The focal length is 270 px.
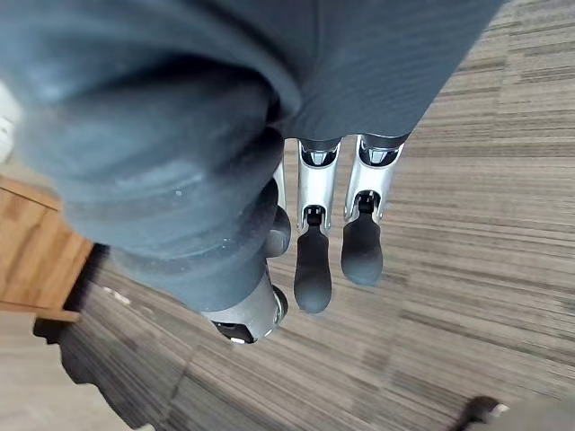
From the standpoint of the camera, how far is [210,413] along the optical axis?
0.611 m

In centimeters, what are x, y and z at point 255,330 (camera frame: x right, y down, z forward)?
(-0.8, 3.2, 8.3)

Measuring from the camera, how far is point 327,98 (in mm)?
62

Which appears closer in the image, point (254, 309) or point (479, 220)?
point (254, 309)

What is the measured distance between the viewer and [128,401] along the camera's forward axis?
733mm

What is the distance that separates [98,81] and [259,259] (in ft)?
0.158

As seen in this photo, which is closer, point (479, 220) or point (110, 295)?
point (479, 220)

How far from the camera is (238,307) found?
7.3cm

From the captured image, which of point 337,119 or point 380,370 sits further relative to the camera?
point 380,370

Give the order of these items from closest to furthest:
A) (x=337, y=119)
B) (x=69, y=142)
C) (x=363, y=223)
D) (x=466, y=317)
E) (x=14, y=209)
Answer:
(x=69, y=142) → (x=337, y=119) → (x=363, y=223) → (x=466, y=317) → (x=14, y=209)

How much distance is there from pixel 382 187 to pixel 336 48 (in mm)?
82

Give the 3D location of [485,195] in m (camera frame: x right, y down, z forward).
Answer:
(0.370, -0.057, 0.488)

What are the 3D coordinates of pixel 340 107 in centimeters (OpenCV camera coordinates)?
(1.4, -2.9, 6.6)

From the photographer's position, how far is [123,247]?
5.1cm

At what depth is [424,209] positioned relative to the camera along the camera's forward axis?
52.8cm

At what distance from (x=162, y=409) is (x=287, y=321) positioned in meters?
0.408

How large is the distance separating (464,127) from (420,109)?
58.7 cm

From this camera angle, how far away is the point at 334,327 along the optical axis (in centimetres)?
54.3

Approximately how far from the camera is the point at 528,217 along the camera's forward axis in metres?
0.452

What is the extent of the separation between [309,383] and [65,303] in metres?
1.029

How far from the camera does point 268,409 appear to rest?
0.554 meters

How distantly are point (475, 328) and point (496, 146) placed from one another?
33.0 cm

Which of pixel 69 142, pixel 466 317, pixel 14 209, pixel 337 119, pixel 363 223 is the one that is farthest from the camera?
pixel 14 209
